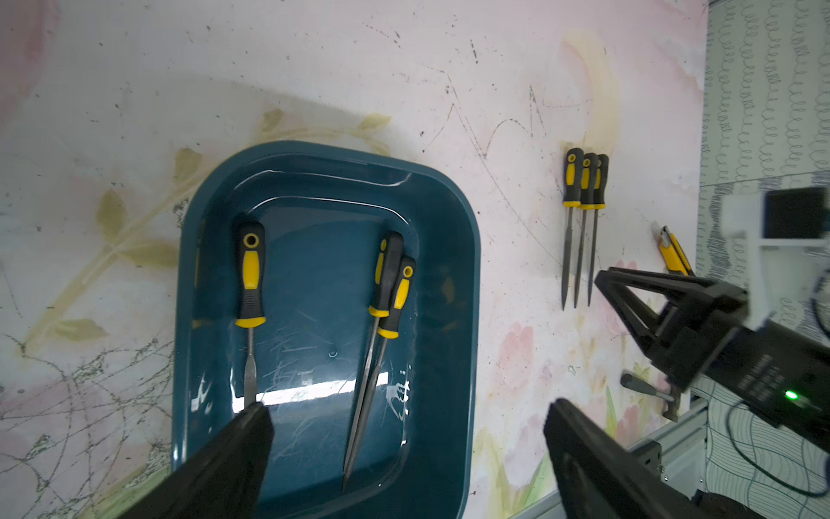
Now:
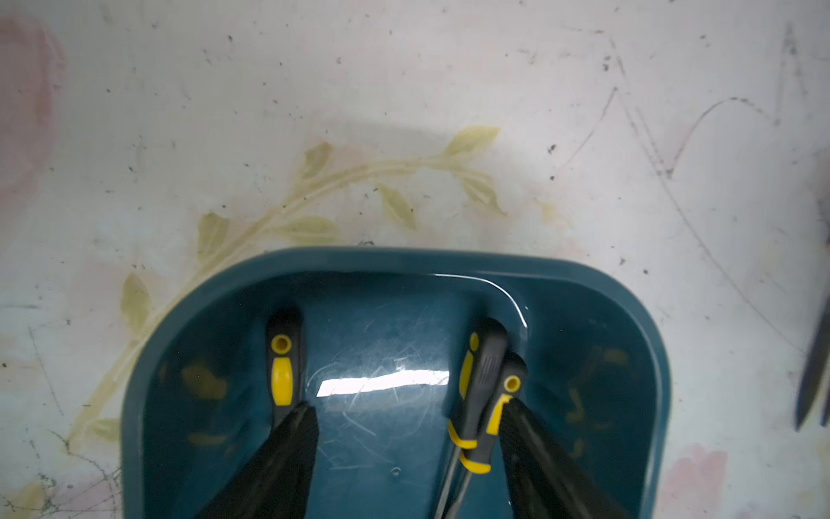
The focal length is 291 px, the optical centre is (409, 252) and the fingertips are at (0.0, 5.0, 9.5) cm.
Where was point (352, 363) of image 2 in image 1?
[299, 267]
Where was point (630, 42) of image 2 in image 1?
[458, 80]
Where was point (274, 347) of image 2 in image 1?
[245, 242]
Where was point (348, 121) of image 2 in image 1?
[294, 97]
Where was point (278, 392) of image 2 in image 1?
[248, 278]
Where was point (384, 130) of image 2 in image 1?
[319, 107]
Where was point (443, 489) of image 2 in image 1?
[368, 355]
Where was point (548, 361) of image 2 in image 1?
[428, 258]
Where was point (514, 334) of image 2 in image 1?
[408, 246]
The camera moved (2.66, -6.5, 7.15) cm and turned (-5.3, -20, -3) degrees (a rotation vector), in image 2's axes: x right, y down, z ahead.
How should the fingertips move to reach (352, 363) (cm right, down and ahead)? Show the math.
Match in image 1: (299, 267)
Lens distortion: small
With the camera's turn undone = (299, 267) rotated by (5.3, 20, 3) degrees = (406, 237)
Parallax in y = 237 - 363 = -126 px
Pixels from centre = 237 - 252 = -15 px
Depth = (focal length * move down - pixels from centre * move ahead) / parallax = (291 * (-6.5) - (-15) * 7.15) / (-126) = (-1891.5 - (-107.25)) / (-126) = -1784.25 / (-126) = 14.2 cm
Right of the camera ≈ -2.7 cm
Down from the camera ≈ 5.0 cm
From the fingertips = (right, down, depth) - fingertips = (-2.7, 5.0, 14.2) - (0.0, 5.0, 9.5) = (-2.7, 0.0, 4.7) cm
Between the fingers? no
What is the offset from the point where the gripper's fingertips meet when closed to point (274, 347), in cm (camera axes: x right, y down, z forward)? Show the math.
Match in image 1: (245, 242)
Lens distortion: small
With the camera's turn undone = (245, 242) rotated by (5.3, 20, 3) degrees = (361, 212)
Parallax in y = 212 - 347 = -135 px
Pixels from centre = 212 - 252 = -40 px
Depth = (focal length * move down - pixels from centre * move ahead) / parallax = (291 * (-6.5) - (-40) * 7.15) / (-135) = (-1891.5 - (-286)) / (-135) = -1605.5 / (-135) = 11.9 cm
Right of the camera ≈ -5.5 cm
Down from the camera ≈ 3.6 cm
From the fingertips = (right, down, depth) - fingertips = (-5.5, 3.6, 11.9) - (0.0, 5.0, 9.5) = (-5.5, -1.4, 2.4) cm
Between the fingers? no
